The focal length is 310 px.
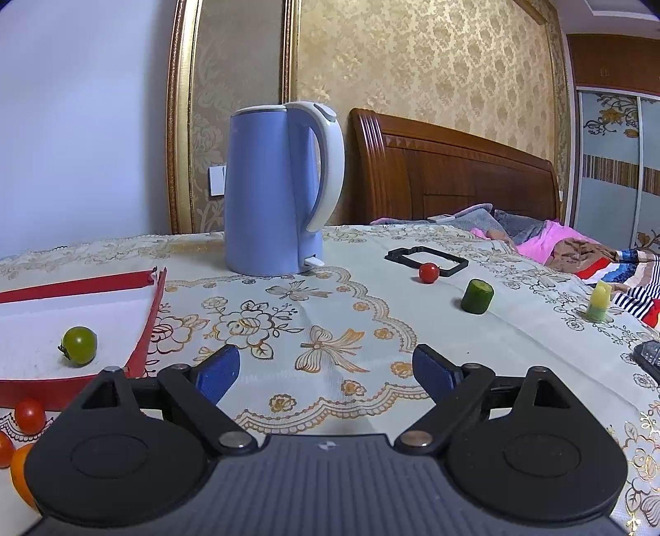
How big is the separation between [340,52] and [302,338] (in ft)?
3.562

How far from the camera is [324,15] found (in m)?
0.830

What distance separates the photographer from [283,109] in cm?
34.7

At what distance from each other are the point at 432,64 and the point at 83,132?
4.624ft

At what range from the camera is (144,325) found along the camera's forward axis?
267 millimetres

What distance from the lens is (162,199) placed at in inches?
33.72

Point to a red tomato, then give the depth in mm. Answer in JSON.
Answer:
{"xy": [429, 273], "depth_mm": 384}

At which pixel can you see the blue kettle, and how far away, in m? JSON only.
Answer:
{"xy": [268, 194], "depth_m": 0.373}

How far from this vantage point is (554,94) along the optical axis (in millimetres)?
1659

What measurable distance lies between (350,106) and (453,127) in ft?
1.924

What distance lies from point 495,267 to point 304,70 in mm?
882

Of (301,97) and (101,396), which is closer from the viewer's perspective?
(101,396)

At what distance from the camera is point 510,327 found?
280mm

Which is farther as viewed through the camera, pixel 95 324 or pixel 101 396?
pixel 95 324

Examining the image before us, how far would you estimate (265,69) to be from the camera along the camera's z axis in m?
0.788

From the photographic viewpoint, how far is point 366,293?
14.00 inches

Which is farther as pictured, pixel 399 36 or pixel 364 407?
pixel 399 36

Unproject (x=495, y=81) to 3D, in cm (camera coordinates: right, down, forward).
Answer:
(96.4, -110.7, 131.1)

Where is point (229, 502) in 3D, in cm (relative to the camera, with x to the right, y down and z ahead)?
(-1.6, 3.7, 3.8)
